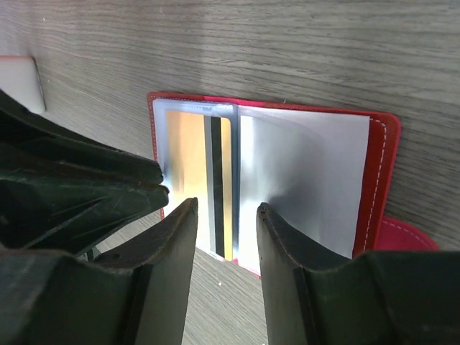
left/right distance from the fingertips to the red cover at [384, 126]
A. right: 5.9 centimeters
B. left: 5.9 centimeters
A. right: 5.9 centimeters

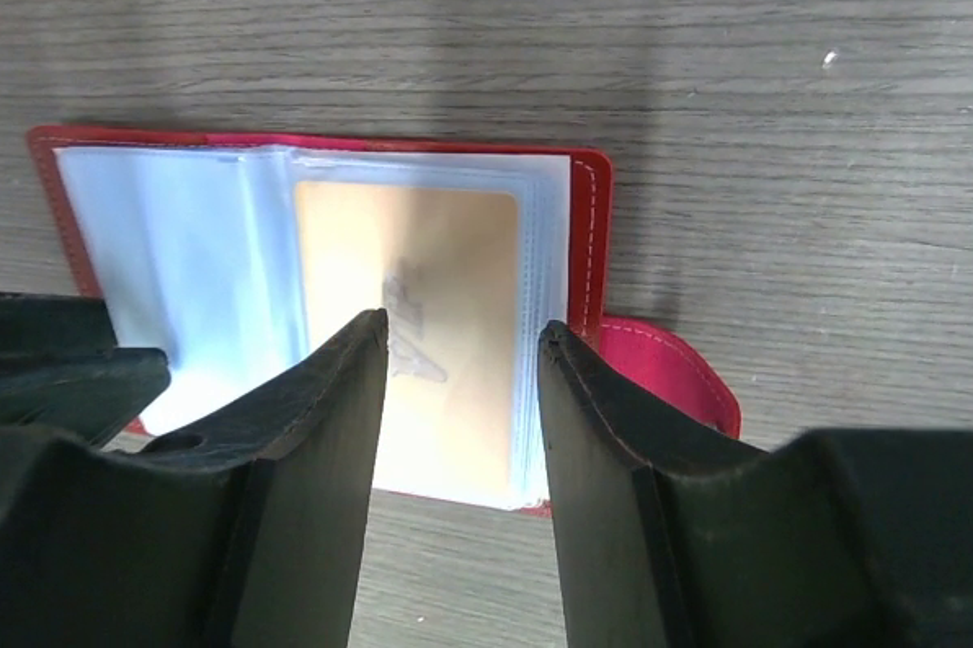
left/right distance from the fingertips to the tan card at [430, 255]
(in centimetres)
Left: 0.7 centimeters.

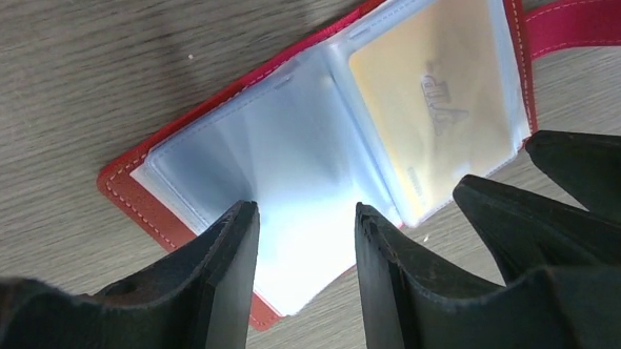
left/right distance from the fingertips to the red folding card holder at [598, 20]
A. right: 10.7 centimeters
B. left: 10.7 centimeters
A. right: 10.7 centimeters

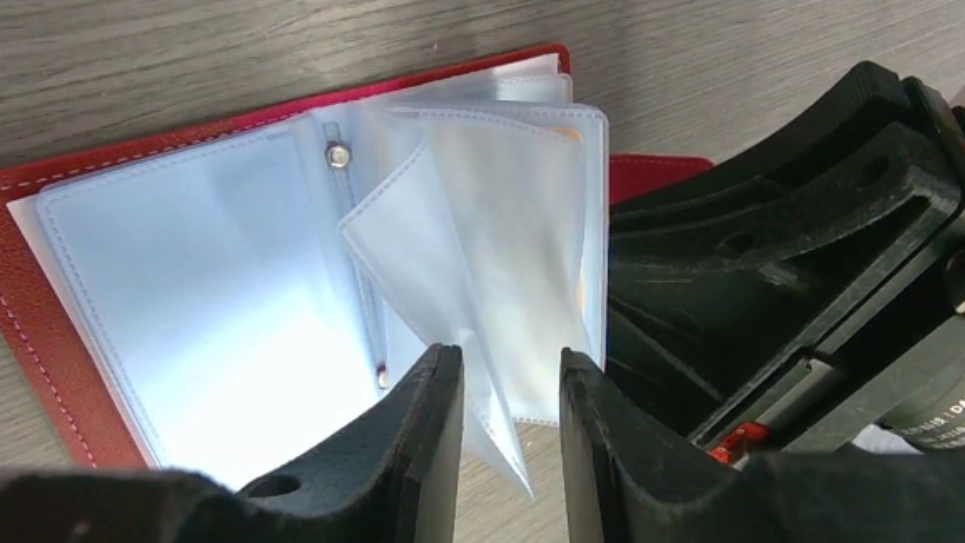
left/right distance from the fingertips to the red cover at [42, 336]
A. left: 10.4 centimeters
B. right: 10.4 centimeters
A. left: 10.4 centimeters

